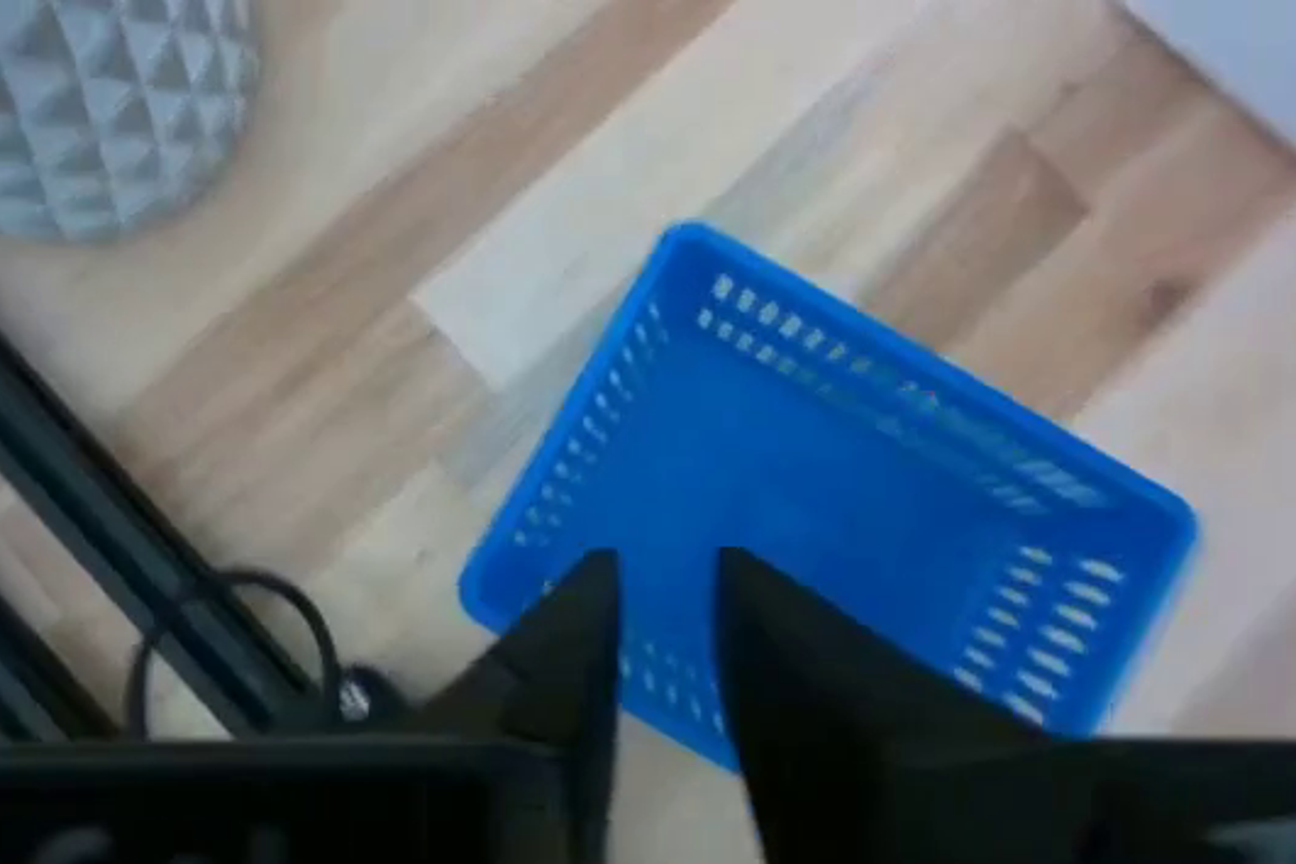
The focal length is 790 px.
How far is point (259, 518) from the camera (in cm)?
25.1
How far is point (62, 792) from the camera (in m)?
0.04
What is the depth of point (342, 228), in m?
0.26
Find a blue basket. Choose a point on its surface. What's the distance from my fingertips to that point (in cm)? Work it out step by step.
Where the fingertips would meet: at (664, 585), depth ≈ 11.0 cm
Blue basket: at (770, 430), depth ≈ 25.1 cm
Ahead = object depth − fingertip depth = 25.1 − 11.0 = 14.1 cm
Right of the fingertips ≈ 4.7 cm
Down from the fingertips ≈ -2.4 cm
Straight-line distance = √(ahead² + right² + down²) = √(14.1² + 4.7² + (-2.4)²) = 15.1 cm
